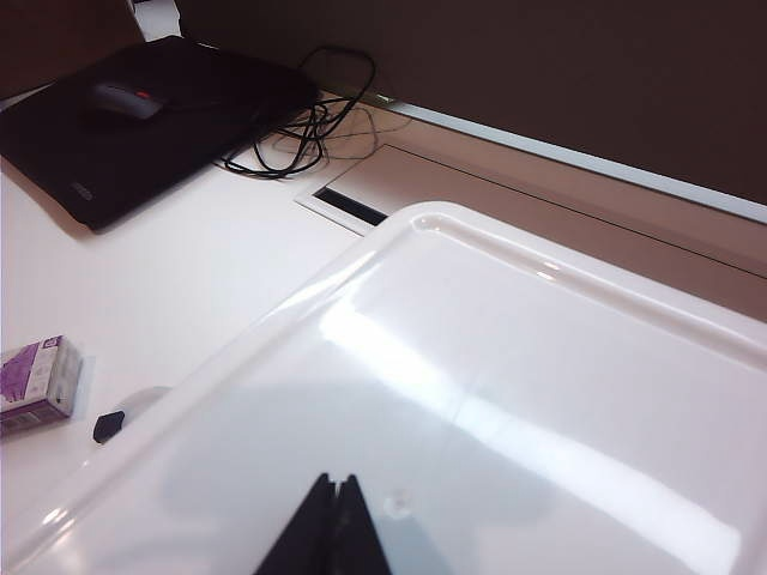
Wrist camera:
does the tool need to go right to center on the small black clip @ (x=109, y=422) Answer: no
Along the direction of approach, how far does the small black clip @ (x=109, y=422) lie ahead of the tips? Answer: Approximately 0.163 m.
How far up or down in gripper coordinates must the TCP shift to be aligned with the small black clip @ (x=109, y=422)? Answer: Down 0.151 m.
